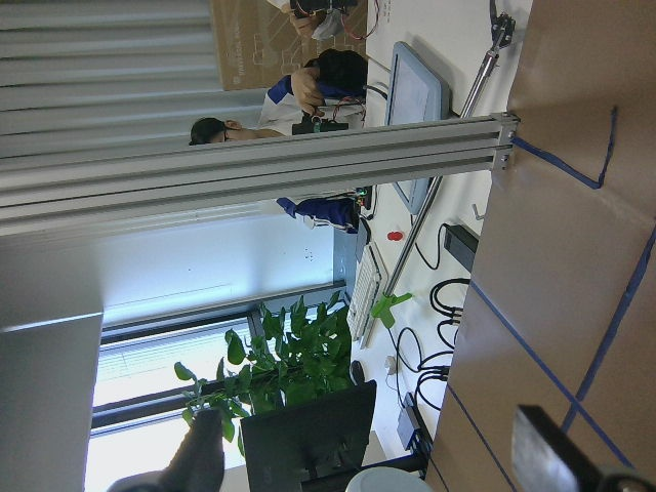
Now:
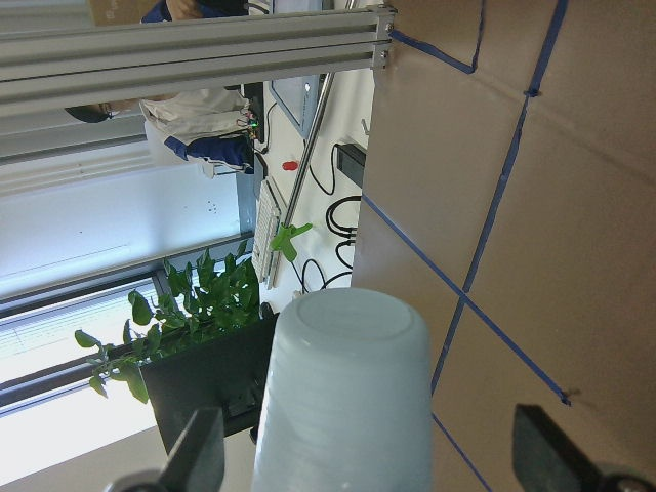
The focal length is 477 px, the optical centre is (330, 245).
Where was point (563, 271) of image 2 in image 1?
out of view
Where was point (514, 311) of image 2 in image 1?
[633, 431]
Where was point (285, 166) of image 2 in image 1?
[390, 236]
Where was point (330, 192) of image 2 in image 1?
[434, 267]
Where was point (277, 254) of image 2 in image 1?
[373, 318]
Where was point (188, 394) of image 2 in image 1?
[280, 450]
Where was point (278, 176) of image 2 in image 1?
[381, 243]
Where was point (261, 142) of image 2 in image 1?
[368, 209]
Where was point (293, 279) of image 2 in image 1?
[388, 343]
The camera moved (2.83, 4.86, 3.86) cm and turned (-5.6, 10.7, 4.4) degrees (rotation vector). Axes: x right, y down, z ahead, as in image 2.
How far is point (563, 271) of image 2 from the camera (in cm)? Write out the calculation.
In image 1: out of view, so can't triangulate
Depth: about 44.0 cm
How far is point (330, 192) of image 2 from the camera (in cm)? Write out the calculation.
In image 1: (434, 267)
Lens distortion: small
With the camera's turn undone = (434, 267) rotated by (5.6, -10.7, -4.4) degrees = (343, 216)
Parallax in y = 216 - 192 = 24 px
Pixels from centre = 216 - 245 = -29 px
Depth = (focal length * move down - pixels from centre * move ahead) / parallax = (477 * 4.86 - (-29) * 3.86) / 24 = (2318.22 - (-111.94)) / 24 = 2430.16 / 24 = 101.3 cm
